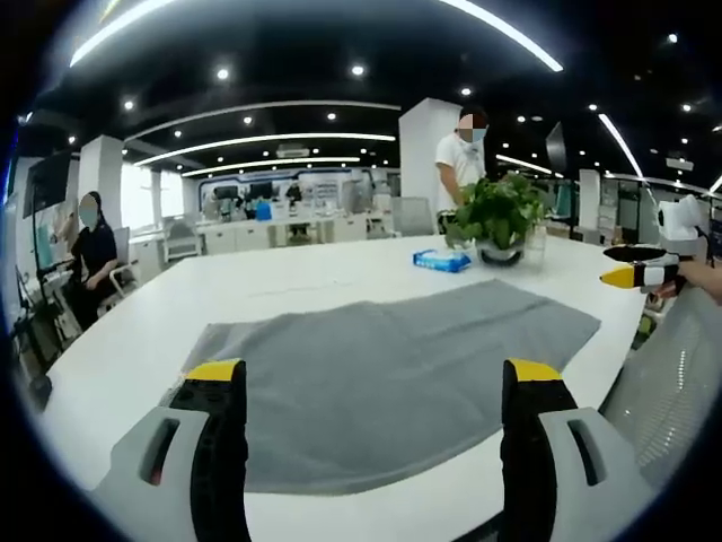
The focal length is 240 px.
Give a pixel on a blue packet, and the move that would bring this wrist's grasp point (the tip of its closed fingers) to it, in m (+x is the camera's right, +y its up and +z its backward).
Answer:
(440, 260), offset (0.218, 0.058, -0.585)

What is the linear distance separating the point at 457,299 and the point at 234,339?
0.449 metres

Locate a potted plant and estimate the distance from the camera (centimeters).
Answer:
[496, 220], 64.8 centimeters

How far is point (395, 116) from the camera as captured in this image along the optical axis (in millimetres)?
4611

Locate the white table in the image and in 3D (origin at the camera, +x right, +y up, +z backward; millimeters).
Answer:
(337, 278), at (-88, -43, -658)

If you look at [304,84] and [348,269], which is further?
[304,84]

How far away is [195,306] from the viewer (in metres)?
0.450

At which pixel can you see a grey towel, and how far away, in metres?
[384, 374], 0.278 metres

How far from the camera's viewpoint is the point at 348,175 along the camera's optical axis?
241.93 inches

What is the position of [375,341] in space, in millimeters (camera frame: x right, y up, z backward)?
(8, -121, -353)

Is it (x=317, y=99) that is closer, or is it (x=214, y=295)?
(x=214, y=295)

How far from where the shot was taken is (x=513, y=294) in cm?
50.2

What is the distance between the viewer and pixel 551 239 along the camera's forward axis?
131.3 centimetres

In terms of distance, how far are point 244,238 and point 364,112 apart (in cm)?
365.0

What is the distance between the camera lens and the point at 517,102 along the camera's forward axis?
319.9cm

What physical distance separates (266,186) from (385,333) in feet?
19.863

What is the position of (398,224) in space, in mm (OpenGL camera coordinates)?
(321, 427, -2628)

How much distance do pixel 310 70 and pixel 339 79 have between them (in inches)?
20.45

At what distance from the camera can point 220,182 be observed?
5428 millimetres

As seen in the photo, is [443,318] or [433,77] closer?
[443,318]

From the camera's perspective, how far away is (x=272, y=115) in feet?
12.265
